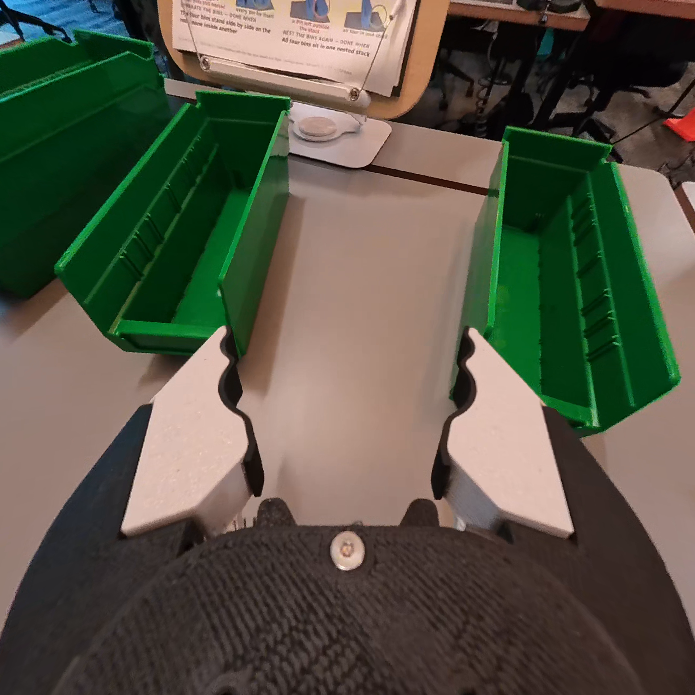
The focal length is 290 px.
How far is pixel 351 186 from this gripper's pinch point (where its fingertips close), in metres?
0.344

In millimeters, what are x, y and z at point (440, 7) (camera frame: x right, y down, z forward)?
(95, -346, 297)

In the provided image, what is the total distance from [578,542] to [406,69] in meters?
0.441

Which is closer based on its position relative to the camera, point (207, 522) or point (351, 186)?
point (207, 522)

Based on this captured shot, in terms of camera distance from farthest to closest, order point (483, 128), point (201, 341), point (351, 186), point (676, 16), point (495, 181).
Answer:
point (483, 128), point (676, 16), point (351, 186), point (495, 181), point (201, 341)

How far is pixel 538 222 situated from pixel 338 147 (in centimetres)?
31.9

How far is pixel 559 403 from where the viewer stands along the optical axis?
0.668 feet

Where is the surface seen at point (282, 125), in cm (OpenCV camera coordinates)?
(-6.7, -22.9, 30.0)

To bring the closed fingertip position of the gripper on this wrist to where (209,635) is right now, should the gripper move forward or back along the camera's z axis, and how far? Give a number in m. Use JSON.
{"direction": "back", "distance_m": 0.112}

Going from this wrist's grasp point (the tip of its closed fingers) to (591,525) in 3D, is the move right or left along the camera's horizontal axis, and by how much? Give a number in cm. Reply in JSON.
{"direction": "right", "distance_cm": 4.8}

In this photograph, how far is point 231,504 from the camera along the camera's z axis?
6.8cm

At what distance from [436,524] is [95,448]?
0.886ft

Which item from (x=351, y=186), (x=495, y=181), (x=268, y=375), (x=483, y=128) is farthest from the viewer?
(x=483, y=128)

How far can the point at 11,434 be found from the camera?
0.735ft

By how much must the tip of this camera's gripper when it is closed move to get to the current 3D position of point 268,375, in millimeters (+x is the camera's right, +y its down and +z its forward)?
(-71, 39, 108)

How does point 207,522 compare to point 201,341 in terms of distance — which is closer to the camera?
point 207,522

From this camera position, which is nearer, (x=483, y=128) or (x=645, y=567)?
(x=645, y=567)

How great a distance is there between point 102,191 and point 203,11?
24.3 cm

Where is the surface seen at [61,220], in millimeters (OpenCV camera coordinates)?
(-290, -129, 296)

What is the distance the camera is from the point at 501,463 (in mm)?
68

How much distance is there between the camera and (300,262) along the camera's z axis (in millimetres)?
336

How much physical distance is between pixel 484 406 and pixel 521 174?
1.207 feet

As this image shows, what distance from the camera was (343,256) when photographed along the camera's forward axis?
34.4 cm

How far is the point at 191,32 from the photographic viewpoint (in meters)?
0.349

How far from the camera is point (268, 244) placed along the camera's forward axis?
1.011 ft

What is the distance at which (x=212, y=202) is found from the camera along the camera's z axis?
13.87 inches
